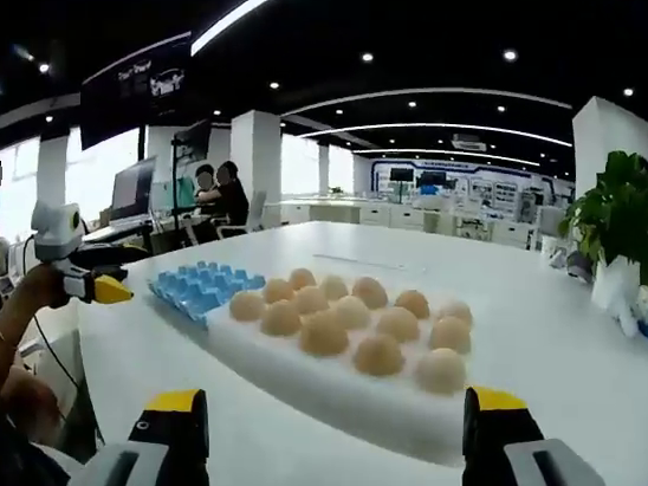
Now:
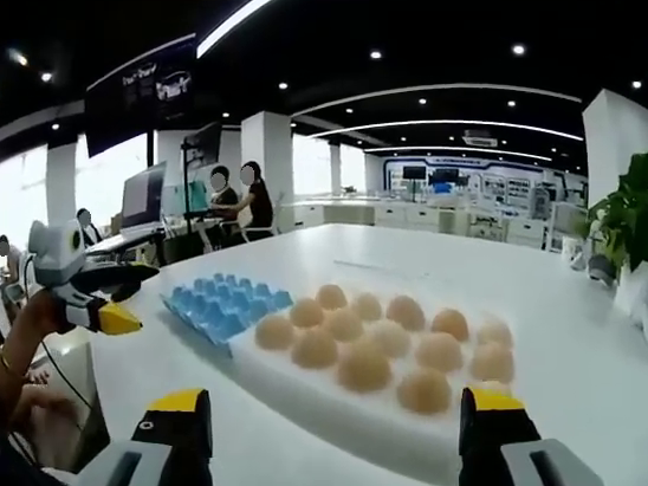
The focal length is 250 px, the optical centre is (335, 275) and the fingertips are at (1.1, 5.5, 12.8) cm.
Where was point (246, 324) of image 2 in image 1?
[222, 301]
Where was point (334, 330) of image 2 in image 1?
[300, 306]
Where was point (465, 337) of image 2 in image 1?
[425, 315]
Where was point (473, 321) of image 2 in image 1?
[435, 302]
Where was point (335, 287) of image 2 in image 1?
[306, 271]
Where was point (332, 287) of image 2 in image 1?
[303, 271]
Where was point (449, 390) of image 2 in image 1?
[403, 359]
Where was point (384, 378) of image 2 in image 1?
[342, 346]
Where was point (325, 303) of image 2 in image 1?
[296, 285]
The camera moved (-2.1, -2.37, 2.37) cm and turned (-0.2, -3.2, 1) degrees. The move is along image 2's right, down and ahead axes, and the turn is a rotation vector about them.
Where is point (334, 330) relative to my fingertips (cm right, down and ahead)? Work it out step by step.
In image 1: (300, 306)
Lens distortion: small
Corrected for the turn = (300, 306) rotated by (0.2, 3.2, -1) degrees = (315, 305)
Shift in y = 305 - 330 = -25 px
Pixels from centre = 305 - 275 = 30 px
Depth = (focal length * move down - pixels from centre * move ahead) / shift = (250 * (-2.37) - 30 * 2.37) / (-25) = (-592.5 - 71.1) / (-25) = -663.6 / (-25) = 26.5 cm
Right of the camera = (x - centre x) * depth / focal length = (334 - 335) * 26.5 / 250 = -0.1 cm
Down from the camera = (y - centre y) * depth / focal length = (330 - 275) * 26.5 / 250 = 5.8 cm
From the fingertips = (right, down, depth) - fingertips = (-0.1, 5.8, 26.5) - (1.1, 5.5, 12.8) = (-1.2, 0.3, 13.7) cm
Would the fingertips close on that exact spot? no
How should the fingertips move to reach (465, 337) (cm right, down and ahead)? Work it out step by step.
In image 1: (425, 315)
Lens distortion: too large to triangulate
Depth ~ 23.6 cm
Right of the camera ~ 13.9 cm
Down from the camera ~ 6.6 cm
From the fingertips = (right, down, depth) - fingertips = (13.9, 6.6, 23.6) - (1.1, 5.5, 12.8) = (12.8, 1.1, 10.8) cm
Would the fingertips close on that exact spot? no
